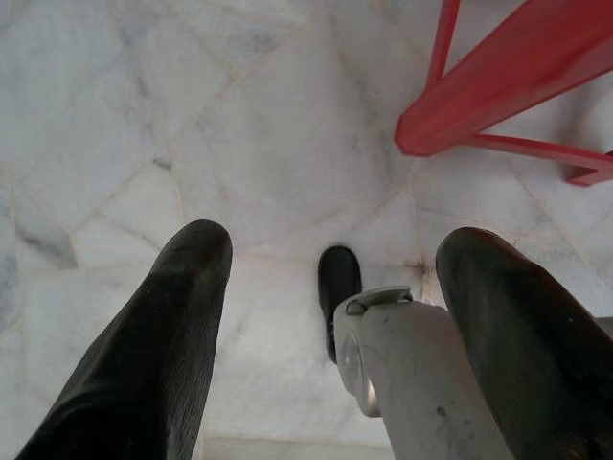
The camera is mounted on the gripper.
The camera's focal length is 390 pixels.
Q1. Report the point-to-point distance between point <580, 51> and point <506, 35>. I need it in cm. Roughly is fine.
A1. approximately 8 centimeters

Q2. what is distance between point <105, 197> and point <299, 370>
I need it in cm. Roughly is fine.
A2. approximately 43 centimeters

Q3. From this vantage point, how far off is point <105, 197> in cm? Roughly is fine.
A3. approximately 63 centimeters

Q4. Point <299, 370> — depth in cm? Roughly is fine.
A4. approximately 65 centimeters

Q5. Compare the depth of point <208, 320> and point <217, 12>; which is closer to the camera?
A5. point <208, 320>

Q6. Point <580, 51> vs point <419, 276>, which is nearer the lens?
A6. point <580, 51>

